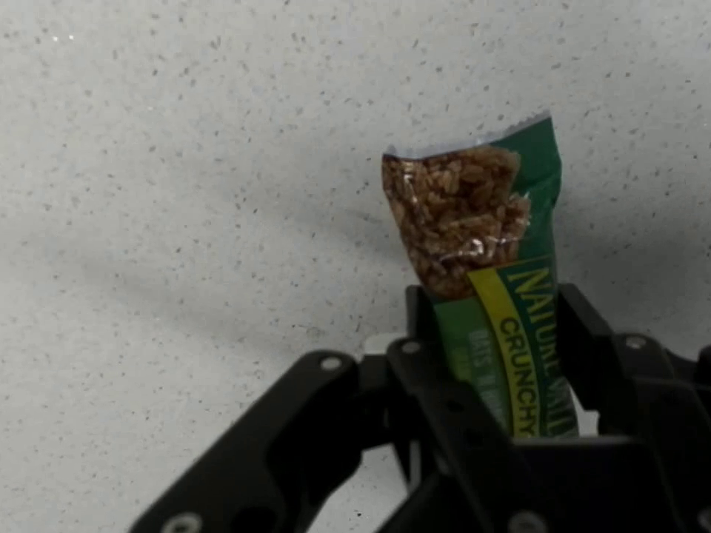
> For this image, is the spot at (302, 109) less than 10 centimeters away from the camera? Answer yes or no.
no
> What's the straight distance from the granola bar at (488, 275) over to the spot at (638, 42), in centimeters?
roughly 14.7 centimeters
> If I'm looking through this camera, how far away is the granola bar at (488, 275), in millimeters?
roughly 146 millimeters
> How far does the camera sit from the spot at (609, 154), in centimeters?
roughly 23.9 centimeters
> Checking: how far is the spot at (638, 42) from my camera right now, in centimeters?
roughly 21.9 centimeters
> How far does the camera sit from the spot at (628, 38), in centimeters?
roughly 21.9 centimeters
